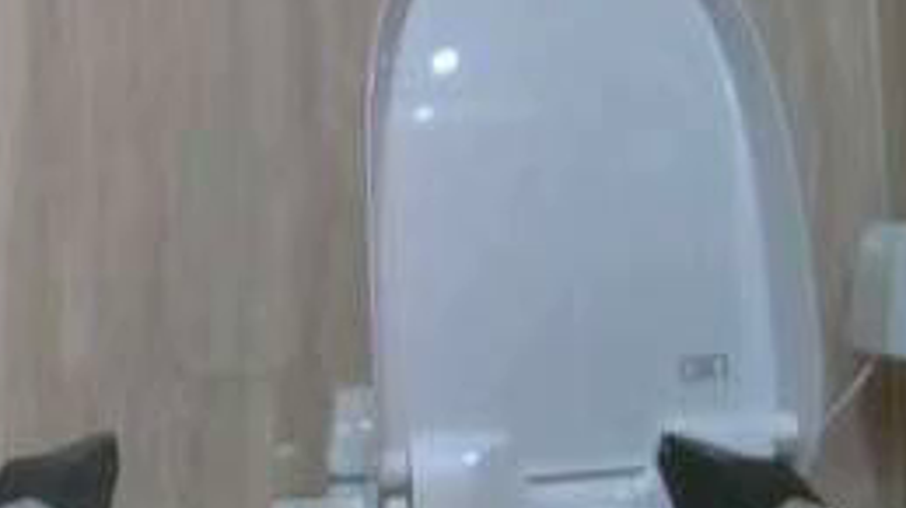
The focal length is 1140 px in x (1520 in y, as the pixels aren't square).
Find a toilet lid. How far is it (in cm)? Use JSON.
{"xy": [589, 257], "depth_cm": 103.7}
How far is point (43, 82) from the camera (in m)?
1.277
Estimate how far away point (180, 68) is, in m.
1.292
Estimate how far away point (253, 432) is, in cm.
125.7
